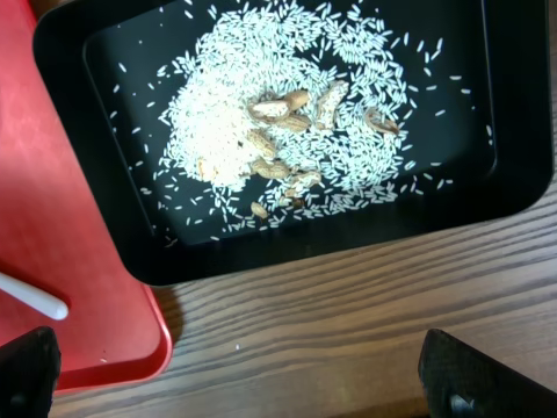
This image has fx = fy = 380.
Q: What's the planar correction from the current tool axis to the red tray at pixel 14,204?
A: left by 18.5 centimeters, down by 5.3 centimeters
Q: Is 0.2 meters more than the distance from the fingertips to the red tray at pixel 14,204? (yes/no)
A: no
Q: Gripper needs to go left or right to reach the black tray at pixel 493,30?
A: right
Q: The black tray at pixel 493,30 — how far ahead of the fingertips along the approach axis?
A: about 16.5 centimeters
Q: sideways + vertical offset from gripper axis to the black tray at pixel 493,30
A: right by 14.5 centimeters, up by 7.5 centimeters
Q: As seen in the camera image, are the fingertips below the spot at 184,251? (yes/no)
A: yes
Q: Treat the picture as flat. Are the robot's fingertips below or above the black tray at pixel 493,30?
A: below
